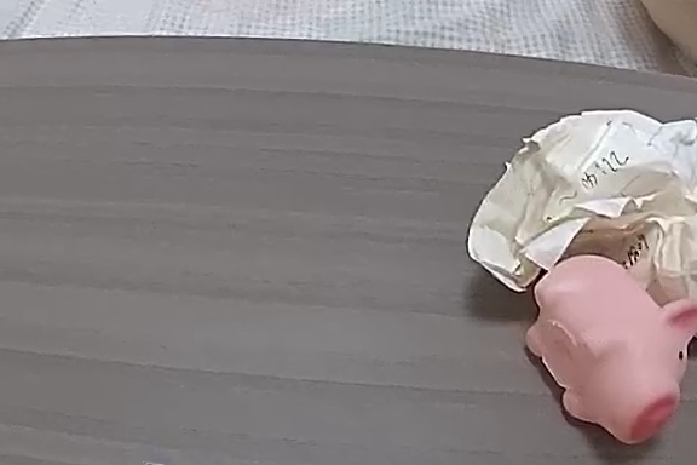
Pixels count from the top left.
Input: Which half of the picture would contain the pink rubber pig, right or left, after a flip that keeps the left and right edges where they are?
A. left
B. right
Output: B
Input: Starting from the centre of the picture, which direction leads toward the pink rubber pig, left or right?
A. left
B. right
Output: B
